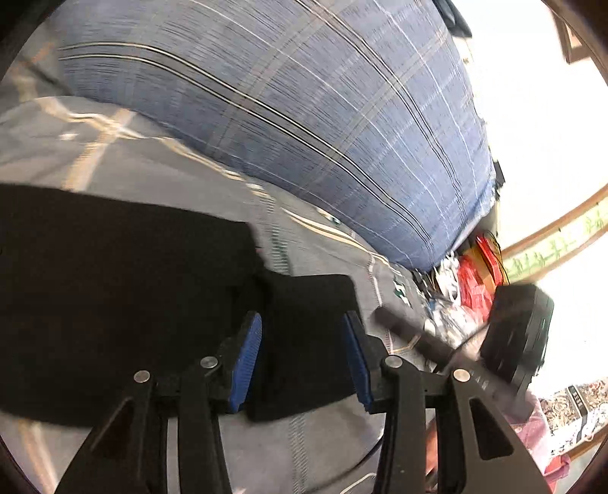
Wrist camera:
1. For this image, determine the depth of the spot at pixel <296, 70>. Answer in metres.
0.227 metres
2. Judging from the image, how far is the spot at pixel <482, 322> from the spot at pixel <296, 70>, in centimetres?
95.6 centimetres
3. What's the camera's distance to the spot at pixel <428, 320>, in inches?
22.7 inches
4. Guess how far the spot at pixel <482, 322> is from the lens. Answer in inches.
26.3 inches
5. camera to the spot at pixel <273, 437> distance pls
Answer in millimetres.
159 millimetres
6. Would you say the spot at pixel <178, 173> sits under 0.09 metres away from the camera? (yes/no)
no
